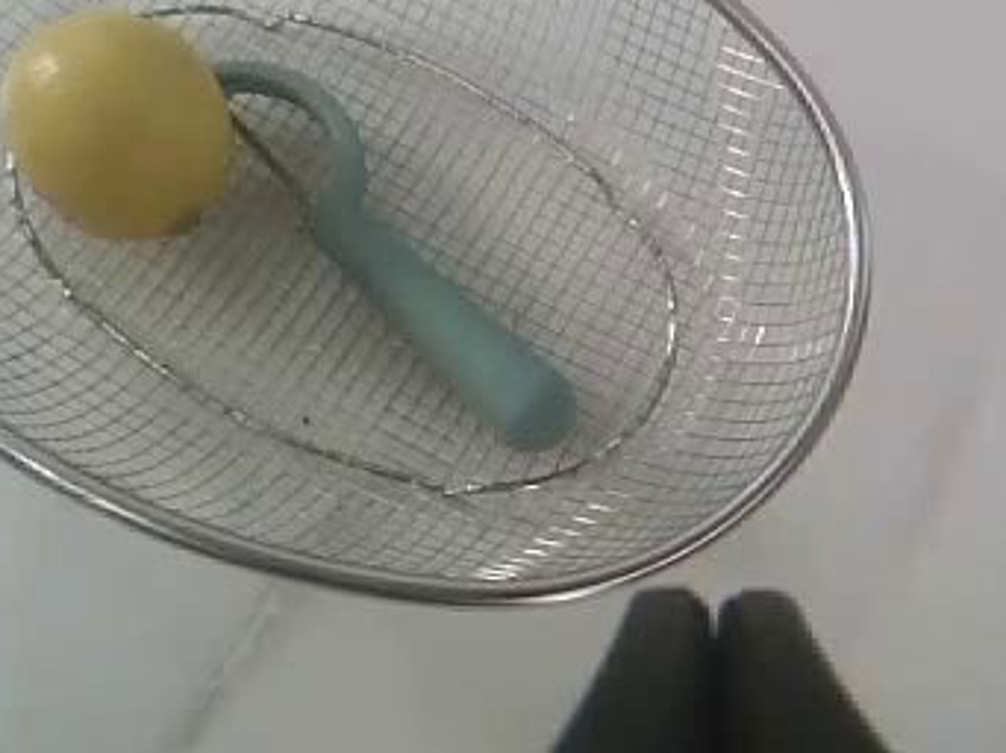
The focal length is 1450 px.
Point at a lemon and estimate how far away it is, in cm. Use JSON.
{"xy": [116, 116], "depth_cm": 38.7}
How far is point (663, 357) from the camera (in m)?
0.43
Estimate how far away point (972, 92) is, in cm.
49.0
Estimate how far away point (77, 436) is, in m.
0.38
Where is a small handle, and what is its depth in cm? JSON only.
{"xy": [501, 377], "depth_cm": 40.7}
